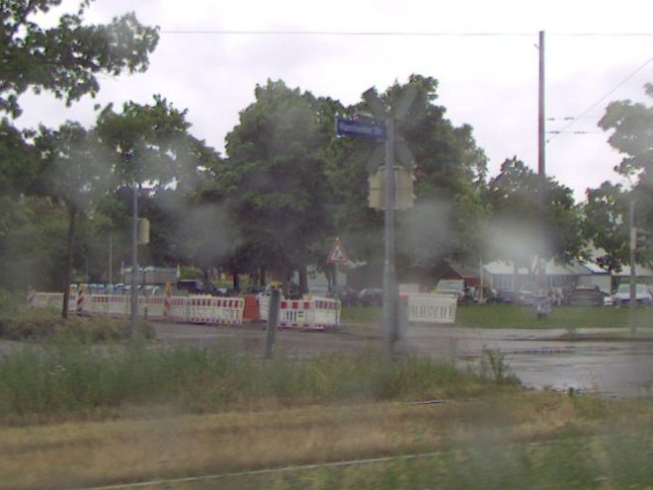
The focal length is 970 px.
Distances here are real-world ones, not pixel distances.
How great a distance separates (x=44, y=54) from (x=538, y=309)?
1910 cm

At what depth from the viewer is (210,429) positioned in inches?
349

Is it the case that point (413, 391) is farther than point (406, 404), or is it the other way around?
point (413, 391)

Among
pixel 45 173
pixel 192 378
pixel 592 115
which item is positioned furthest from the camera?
pixel 592 115

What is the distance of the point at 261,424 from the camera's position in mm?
8790

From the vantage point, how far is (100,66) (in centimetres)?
2460

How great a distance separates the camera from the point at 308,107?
166 feet

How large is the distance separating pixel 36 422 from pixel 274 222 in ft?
115

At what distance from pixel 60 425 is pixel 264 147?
1399 inches

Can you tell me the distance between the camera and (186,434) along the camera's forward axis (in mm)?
8369

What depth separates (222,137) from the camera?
52857mm

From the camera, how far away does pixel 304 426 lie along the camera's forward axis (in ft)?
29.0

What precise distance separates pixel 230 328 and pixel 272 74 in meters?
40.5

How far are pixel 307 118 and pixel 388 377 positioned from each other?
1290 inches

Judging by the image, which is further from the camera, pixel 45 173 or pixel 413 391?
pixel 45 173

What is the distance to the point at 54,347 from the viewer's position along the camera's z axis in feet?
39.4

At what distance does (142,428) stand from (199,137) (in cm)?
4717

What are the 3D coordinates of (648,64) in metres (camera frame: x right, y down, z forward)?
(12.09, -6.55, 38.16)

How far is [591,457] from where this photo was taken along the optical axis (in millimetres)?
8060

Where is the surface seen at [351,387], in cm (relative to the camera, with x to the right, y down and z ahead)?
(30, 179, 1268)

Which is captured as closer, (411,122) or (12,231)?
(411,122)

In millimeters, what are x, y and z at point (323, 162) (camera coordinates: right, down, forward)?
(-188, -3439, 42368)

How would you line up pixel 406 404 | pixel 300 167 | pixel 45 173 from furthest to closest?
pixel 300 167 → pixel 45 173 → pixel 406 404
